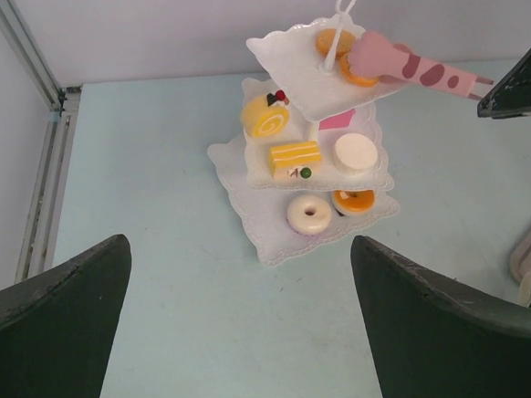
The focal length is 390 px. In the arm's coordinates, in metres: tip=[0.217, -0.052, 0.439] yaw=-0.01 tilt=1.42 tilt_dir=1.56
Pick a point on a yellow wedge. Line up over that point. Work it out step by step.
Yellow wedge: pixel (296, 154)
Going straight down, the gripper lands at: (244, 378)
Error right in the image ≈ 0.069 m
Error up in the image ≈ 0.247 m
Image right, in the arm's axes = (cos(yaw), sin(yaw)) = (cos(-0.01), sin(-0.01)) = (1.000, -0.010)
Image up, in the arm's axes = (-sin(yaw), cos(yaw)) = (0.010, 1.000)
Move = error right × image right + error up × image up = 0.069 × (1.000, -0.010) + 0.247 × (0.010, 1.000) = (0.071, 0.246) m
New position = tip + move = (0.217, -0.052) + (0.071, 0.246) = (0.288, 0.194) m
Distance to move = √(0.071² + 0.246²) = 0.256 m
Lined up already (within 0.02 m)? 0.256 ≥ 0.02, so no
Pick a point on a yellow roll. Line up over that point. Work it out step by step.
Yellow roll: pixel (265, 117)
Going straight down, the gripper lands at: (244, 378)
Error right in the image ≈ 0.030 m
Error up in the image ≈ 0.293 m
Image right, in the arm's axes = (cos(yaw), sin(yaw)) = (cos(-0.01), sin(-0.01)) = (1.000, -0.010)
Image up, in the arm's axes = (-sin(yaw), cos(yaw)) = (0.010, 1.000)
Move = error right × image right + error up × image up = 0.030 × (1.000, -0.010) + 0.293 × (0.010, 1.000) = (0.033, 0.293) m
New position = tip + move = (0.217, -0.052) + (0.033, 0.293) = (0.250, 0.241) m
Distance to move = √(0.033² + 0.293²) = 0.295 m
Lined up already (within 0.02 m)? 0.295 ≥ 0.02, so no
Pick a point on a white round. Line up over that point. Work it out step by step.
White round: pixel (356, 152)
Going straight down, the gripper lands at: (244, 378)
Error right in the image ≈ 0.147 m
Error up in the image ≈ 0.251 m
Image right, in the arm's axes = (cos(yaw), sin(yaw)) = (cos(-0.01), sin(-0.01)) = (1.000, -0.010)
Image up, in the arm's axes = (-sin(yaw), cos(yaw)) = (0.010, 1.000)
Move = error right × image right + error up × image up = 0.147 × (1.000, -0.010) + 0.251 × (0.010, 1.000) = (0.150, 0.250) m
New position = tip + move = (0.217, -0.052) + (0.150, 0.250) = (0.367, 0.198) m
Distance to move = √(0.150² + 0.250²) = 0.292 m
Lined up already (within 0.02 m)? 0.292 ≥ 0.02, so no
